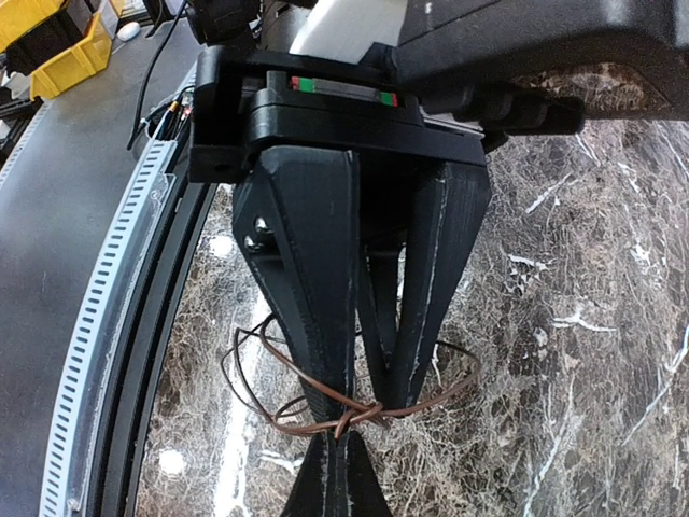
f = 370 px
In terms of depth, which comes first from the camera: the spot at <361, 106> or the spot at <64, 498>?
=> The spot at <361, 106>.
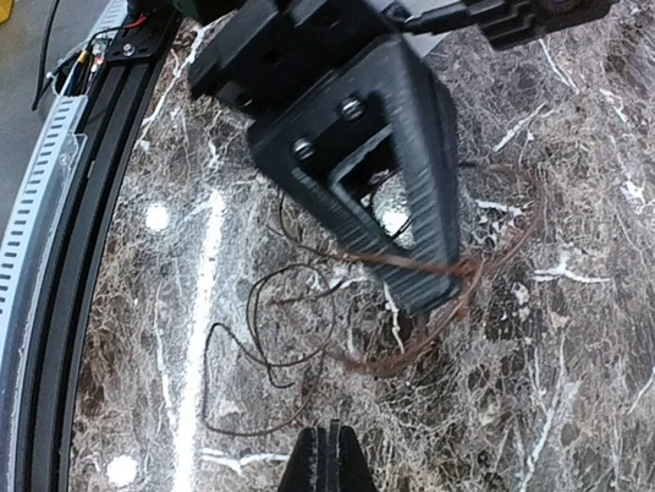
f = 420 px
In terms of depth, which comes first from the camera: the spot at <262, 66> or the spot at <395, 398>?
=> The spot at <262, 66>.
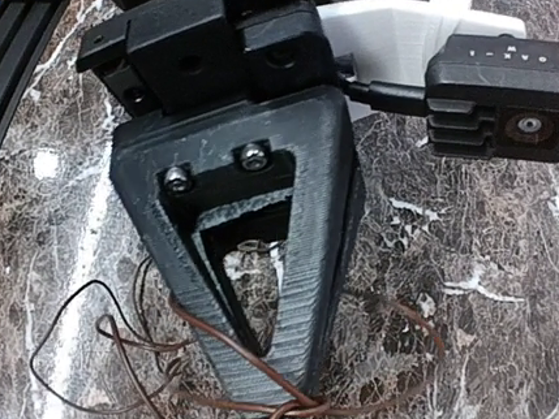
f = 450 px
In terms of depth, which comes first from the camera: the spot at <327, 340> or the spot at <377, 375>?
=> The spot at <327, 340>.
